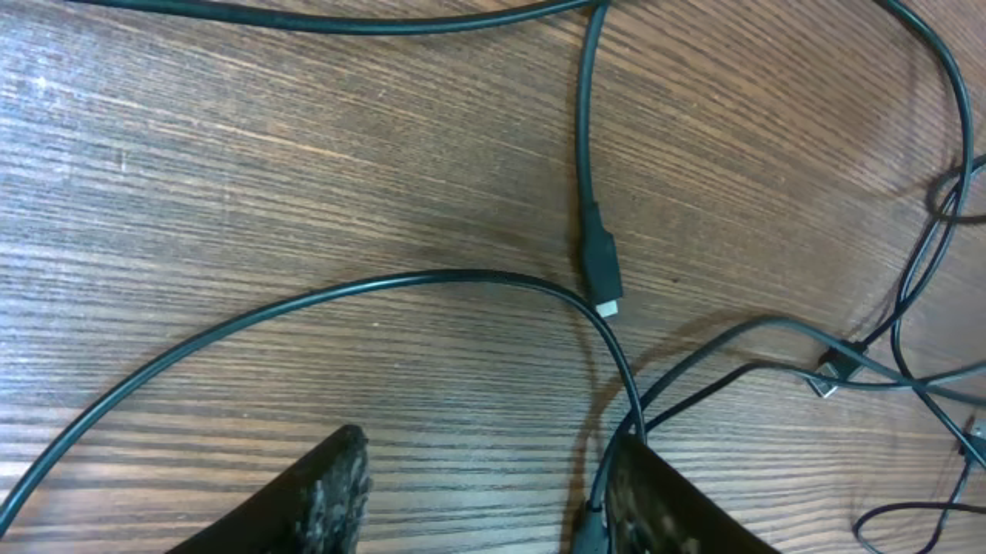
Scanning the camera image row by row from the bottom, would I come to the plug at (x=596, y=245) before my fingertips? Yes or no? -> No.
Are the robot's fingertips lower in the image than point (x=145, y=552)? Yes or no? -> No.
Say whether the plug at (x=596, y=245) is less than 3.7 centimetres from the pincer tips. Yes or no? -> No.
